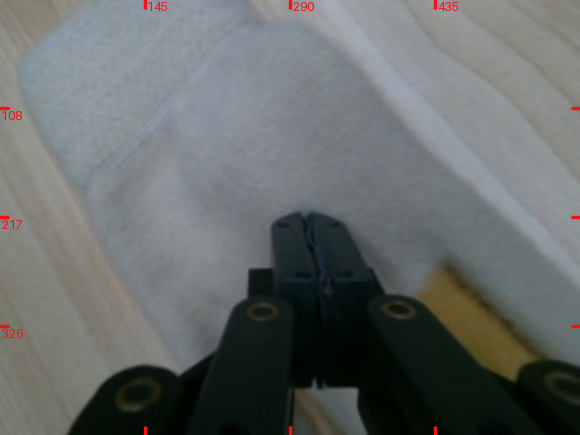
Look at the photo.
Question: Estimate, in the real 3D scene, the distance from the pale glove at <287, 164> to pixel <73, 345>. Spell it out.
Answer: Nine centimetres.

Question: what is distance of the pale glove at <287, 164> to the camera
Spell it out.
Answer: Eleven centimetres.

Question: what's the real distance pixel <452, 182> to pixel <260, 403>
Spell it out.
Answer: Ten centimetres.

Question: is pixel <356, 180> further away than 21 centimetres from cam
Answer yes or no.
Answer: No.

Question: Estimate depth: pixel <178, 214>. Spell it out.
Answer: Eleven centimetres.

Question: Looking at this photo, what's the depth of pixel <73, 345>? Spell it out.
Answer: Twelve centimetres.

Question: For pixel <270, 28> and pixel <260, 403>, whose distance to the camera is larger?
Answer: Pixel <270, 28>.

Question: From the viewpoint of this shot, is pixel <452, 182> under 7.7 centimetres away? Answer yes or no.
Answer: No.

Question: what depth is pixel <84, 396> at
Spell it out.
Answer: Twelve centimetres.

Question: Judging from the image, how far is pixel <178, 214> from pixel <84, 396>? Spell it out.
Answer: Seven centimetres.

